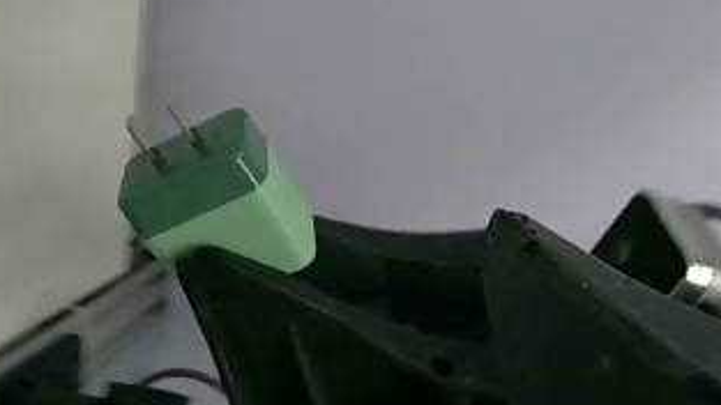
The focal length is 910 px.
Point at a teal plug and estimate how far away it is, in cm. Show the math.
Pixel: (208, 189)
Endpoints: (123, 177), (299, 194)
Size in pixels = sqrt((299 - 123)^2 + (194 - 177)^2) = 177 px
Real size ≈ 5.0 cm
Distance = focal length * real size / size in pixels = 910 * 5.0 / 177 = 25.7 cm
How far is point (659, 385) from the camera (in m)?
0.084
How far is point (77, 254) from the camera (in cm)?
68.6
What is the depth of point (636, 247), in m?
0.299
